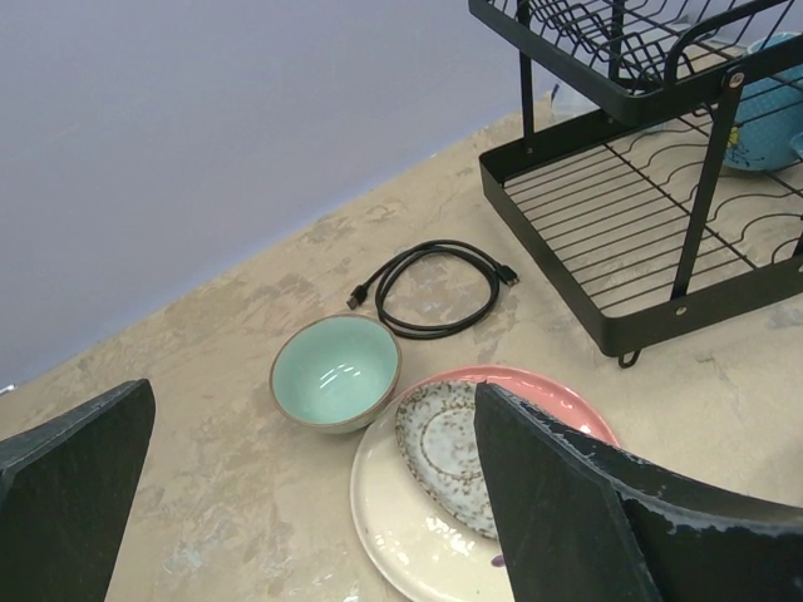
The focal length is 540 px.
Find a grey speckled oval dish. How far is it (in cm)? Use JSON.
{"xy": [436, 410], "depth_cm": 46.7}
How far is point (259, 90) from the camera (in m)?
0.64
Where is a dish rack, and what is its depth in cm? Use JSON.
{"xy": [754, 250], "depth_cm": 47.6}
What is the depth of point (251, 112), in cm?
64.5
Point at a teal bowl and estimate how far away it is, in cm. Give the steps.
Position in the image: (336, 366)
Edge pixels: (316, 428), (354, 315)
Span in pixels = √((354 − 316)² + (428 − 315)²) = 119 px
Actual span ≈ 10.9 cm
Depth = focal length × actual span ÷ span in pixels = 540 × 10.9 ÷ 119 = 49.5 cm
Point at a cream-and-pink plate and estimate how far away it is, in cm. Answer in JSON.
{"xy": [432, 557], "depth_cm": 39.5}
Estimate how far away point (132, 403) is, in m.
0.13
